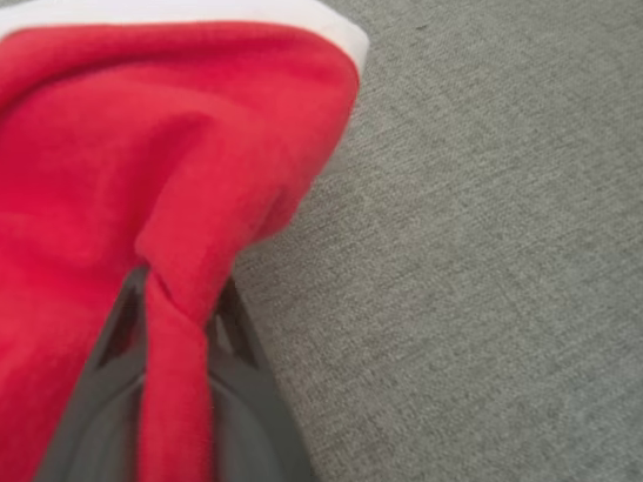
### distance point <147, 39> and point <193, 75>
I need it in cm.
1.3 centimetres

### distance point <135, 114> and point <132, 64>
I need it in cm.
1.9 centimetres

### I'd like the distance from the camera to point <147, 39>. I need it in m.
0.125 metres

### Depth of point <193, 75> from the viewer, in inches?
5.0 inches

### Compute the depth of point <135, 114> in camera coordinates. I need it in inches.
4.6 inches

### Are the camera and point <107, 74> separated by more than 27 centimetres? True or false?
False

